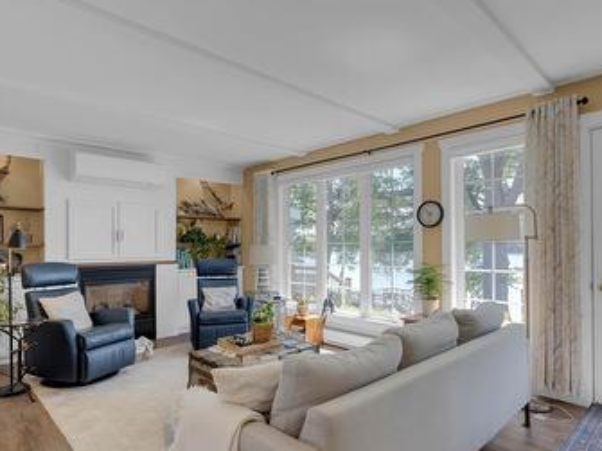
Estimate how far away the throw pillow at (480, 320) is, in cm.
250.2
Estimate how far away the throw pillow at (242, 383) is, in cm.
160.1
